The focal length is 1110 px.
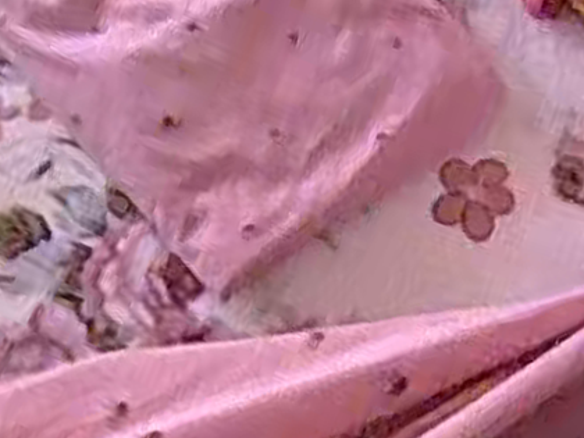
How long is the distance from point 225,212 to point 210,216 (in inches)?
0.39

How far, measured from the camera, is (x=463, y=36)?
747mm

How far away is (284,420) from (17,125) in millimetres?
406

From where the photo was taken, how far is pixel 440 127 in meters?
0.735

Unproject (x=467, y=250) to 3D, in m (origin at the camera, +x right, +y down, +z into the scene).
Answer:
(0.112, 0.020, 0.725)

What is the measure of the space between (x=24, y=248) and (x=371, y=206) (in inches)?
8.90

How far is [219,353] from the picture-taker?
18.97 inches

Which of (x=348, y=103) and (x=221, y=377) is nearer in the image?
(x=221, y=377)

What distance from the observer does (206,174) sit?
0.699m

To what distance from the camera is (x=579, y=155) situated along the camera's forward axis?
0.753 metres

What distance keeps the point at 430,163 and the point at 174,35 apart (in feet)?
0.616

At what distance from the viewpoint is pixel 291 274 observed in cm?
69.3

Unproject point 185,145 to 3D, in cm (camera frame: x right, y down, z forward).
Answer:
(-6.8, -4.7, 70.5)

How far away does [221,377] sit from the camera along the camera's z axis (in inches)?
18.45

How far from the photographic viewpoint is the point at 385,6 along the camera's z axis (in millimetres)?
739

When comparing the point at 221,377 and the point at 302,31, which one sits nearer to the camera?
the point at 221,377

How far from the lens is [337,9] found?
2.417ft

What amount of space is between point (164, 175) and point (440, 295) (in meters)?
0.190

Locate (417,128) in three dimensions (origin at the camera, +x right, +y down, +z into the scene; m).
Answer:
(0.082, -0.059, 0.729)

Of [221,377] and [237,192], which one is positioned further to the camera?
[237,192]

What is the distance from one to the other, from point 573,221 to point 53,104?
352 millimetres
